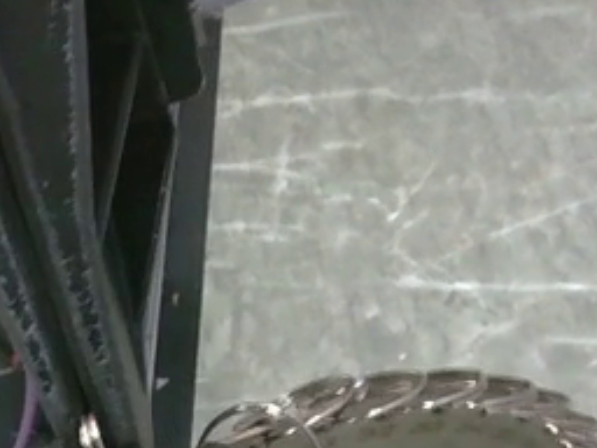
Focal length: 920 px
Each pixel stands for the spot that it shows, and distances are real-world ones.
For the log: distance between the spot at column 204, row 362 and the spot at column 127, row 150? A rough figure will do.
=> about 0.35 m
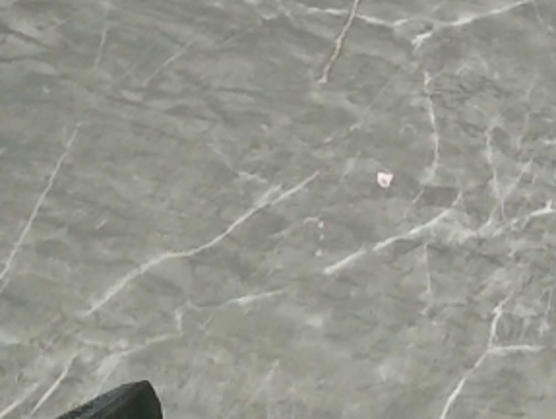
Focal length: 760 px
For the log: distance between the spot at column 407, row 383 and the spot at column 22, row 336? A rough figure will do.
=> about 0.15 m
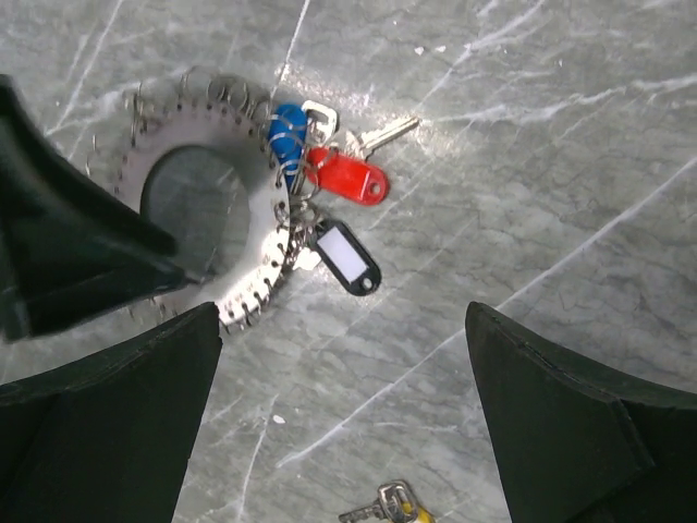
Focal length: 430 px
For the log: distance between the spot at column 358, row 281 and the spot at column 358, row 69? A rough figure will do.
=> about 0.11 m
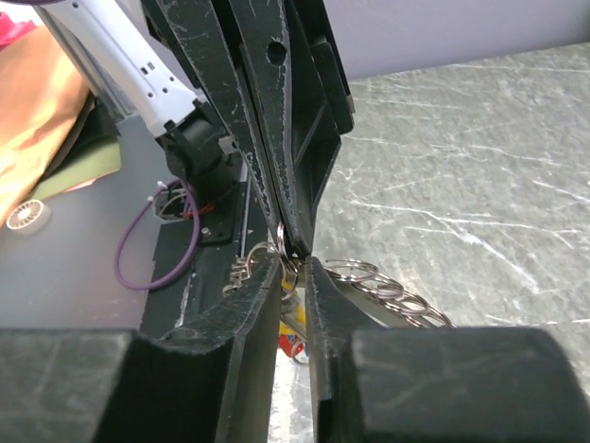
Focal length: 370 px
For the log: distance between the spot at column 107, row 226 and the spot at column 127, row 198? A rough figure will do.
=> about 0.06 m
